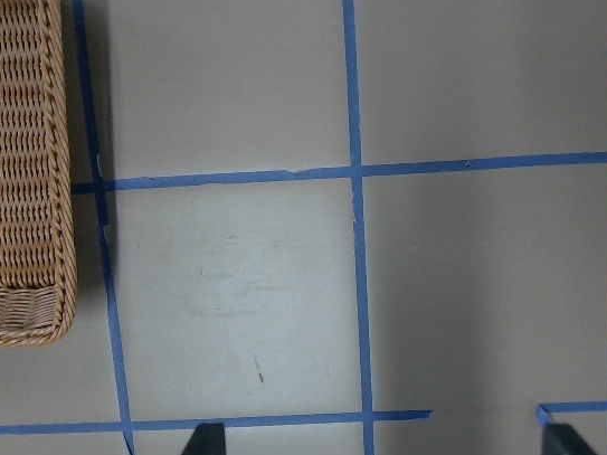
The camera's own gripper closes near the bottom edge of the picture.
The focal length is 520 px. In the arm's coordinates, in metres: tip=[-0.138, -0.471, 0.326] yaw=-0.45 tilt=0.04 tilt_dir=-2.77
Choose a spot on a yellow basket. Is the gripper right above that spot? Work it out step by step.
Yellow basket: at (27, 254)
Going straight down, the gripper lands at: (362, 264)
Offset right in the picture ≈ -0.309 m
Offset up in the picture ≈ 0.013 m
Picture right, in the arm's axes = (cos(yaw), sin(yaw)) = (cos(-0.45), sin(-0.45)) = (0.900, -0.435)
Picture up, in the arm's axes = (-sin(yaw), cos(yaw)) = (0.435, 0.900)
Move = offset right · picture right + offset up · picture up = -0.309 · (0.900, -0.435) + 0.013 · (0.435, 0.900) = (-0.272, 0.146) m
New position = tip + move = (-0.138, -0.471) + (-0.272, 0.146) = (-0.410, -0.325) m
Length of the move = √((-0.272)² + 0.146²) = 0.309 m
Lined up (within 0.02 m)? 0.309 ≥ 0.02, so no
